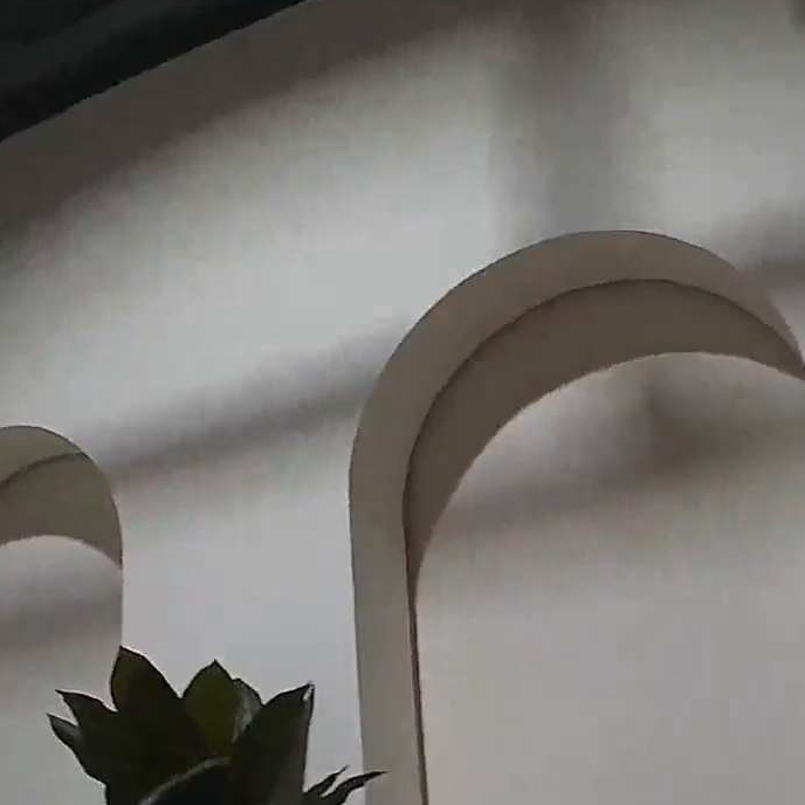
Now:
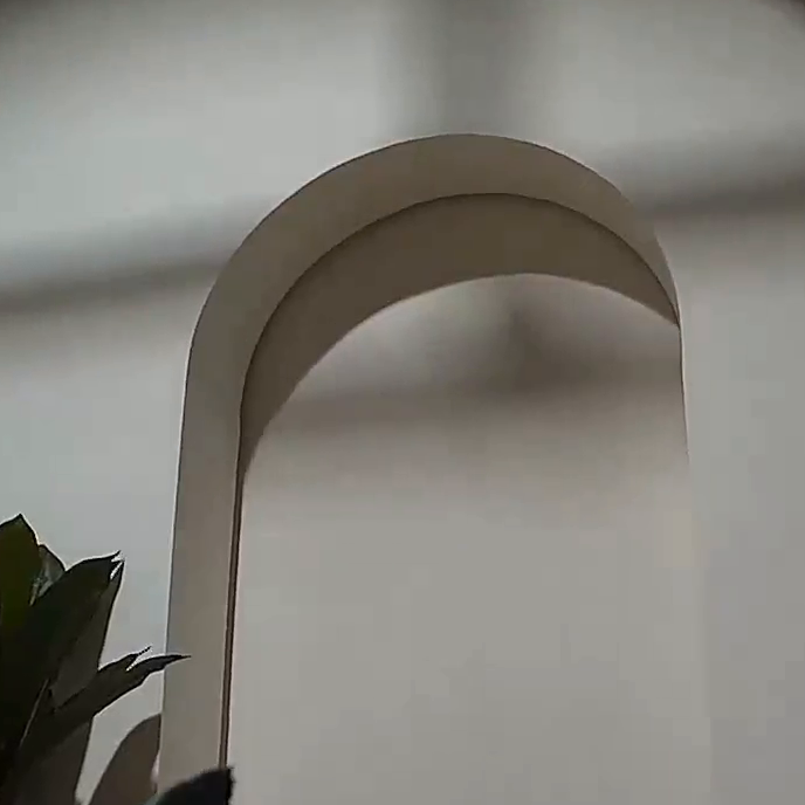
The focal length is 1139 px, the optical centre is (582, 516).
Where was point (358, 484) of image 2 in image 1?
[523, 581]
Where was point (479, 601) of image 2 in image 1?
[653, 681]
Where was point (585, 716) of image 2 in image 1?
[772, 782]
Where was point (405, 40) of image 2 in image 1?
[508, 149]
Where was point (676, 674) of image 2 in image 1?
out of view
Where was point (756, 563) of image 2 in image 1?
out of view
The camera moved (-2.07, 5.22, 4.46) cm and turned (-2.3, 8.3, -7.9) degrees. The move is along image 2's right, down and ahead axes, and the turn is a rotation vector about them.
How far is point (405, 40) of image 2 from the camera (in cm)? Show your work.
Same point in image 1: (508, 149)
Lens distortion: too large to triangulate
Estimated depth ≈ 194.5 cm
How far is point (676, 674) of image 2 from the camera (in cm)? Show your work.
Same point in image 1: out of view, so can't triangulate
Estimated depth ≈ 172.9 cm
